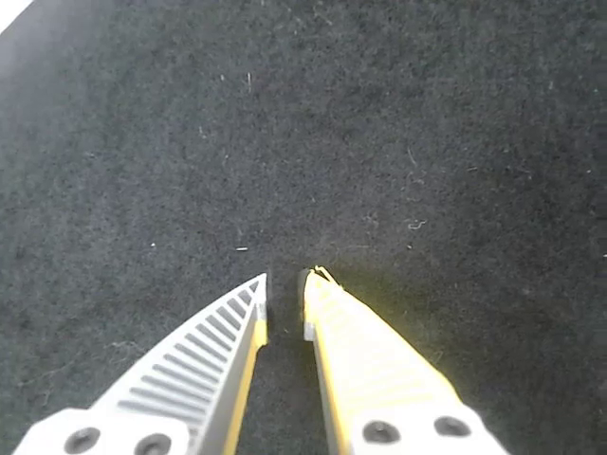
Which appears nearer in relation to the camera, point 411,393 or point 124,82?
point 411,393

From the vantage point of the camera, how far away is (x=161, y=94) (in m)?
0.129

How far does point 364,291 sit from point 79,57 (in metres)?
0.110

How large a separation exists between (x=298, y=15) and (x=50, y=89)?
3.00 inches

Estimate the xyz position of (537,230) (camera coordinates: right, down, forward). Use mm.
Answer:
(76, 3, 134)

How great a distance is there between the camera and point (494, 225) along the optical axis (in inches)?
5.27

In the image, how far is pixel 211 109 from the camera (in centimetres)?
12.9

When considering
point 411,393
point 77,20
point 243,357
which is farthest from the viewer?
point 77,20

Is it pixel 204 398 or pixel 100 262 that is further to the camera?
pixel 100 262

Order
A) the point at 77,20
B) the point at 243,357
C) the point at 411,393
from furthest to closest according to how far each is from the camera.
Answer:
the point at 77,20 > the point at 243,357 > the point at 411,393

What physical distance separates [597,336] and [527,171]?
58 millimetres

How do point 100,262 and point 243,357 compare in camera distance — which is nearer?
point 243,357

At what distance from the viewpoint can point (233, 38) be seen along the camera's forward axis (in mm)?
127

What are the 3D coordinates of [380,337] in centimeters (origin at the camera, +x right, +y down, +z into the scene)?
(2.0, 2.6, 9.8)

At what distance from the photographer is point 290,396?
0.137 m

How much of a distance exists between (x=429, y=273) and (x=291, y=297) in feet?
0.142

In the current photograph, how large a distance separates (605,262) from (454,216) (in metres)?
0.050

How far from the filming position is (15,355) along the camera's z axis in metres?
0.136

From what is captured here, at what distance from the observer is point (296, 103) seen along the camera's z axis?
0.129m

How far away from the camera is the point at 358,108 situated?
0.130 m

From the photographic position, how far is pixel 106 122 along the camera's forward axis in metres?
0.129

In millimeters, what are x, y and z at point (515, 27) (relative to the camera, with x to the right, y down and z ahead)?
(66, -58, 128)

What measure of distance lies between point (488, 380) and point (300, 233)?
0.250 feet
